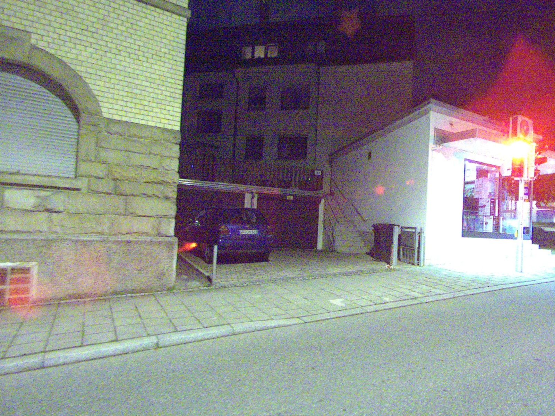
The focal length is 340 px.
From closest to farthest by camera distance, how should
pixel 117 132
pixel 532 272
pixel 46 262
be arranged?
1. pixel 46 262
2. pixel 117 132
3. pixel 532 272

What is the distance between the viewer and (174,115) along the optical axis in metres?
6.04

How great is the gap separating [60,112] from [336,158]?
1211cm

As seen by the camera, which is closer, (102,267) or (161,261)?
(102,267)

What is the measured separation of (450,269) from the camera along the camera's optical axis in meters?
8.04

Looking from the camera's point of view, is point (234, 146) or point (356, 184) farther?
point (234, 146)

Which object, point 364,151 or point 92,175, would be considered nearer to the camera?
point 92,175

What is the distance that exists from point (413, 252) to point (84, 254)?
7.70 m

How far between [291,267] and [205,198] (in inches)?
230

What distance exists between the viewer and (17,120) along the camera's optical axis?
5.25m

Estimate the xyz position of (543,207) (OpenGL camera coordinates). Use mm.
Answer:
(36982, 102, -44920)

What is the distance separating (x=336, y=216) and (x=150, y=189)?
391 inches

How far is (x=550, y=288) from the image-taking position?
21.2ft

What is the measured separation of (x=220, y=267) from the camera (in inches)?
313

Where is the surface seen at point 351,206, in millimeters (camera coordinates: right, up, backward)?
(3065, 70, -13871)

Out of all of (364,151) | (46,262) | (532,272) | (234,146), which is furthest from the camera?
(234,146)

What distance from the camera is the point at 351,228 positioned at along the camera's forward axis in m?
13.2

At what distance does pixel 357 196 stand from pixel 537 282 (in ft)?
23.2

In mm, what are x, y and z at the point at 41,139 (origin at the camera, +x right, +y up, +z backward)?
(-3539, 992, -5424)

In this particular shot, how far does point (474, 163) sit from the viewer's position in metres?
11.1

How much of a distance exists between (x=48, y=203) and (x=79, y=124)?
47.8 inches

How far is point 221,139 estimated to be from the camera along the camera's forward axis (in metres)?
19.6

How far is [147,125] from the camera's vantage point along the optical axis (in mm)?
5830
